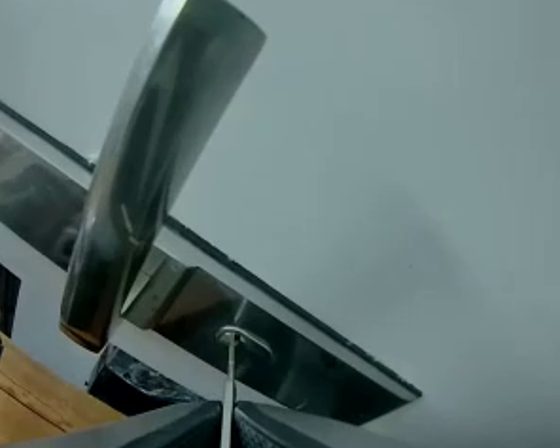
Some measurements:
**Question:** Which one is more distant from the lens: the white door at (x=449, y=70) or the spot at (x=2, y=261)? Answer in a sentence.
**Answer:** Between the white door at (x=449, y=70) and the spot at (x=2, y=261), the greater distance from the camera belongs to the spot at (x=2, y=261).

**Question:** Is the metal lock plate at (x=305, y=352) nearer to the camera than the lever handle at (x=142, y=163), or the other way round? Answer in a sentence.
**Answer:** Checking the lever handle at (x=142, y=163) against the metal lock plate at (x=305, y=352), the one with less depth is the lever handle.

**Question:** ok so the spot at (x=447, y=235) and the spot at (x=466, y=344), which one is further away from the camera in this shot
Answer in a sentence.
**Answer:** Between the spot at (x=447, y=235) and the spot at (x=466, y=344), the one lying at greater depth is the spot at (x=466, y=344).

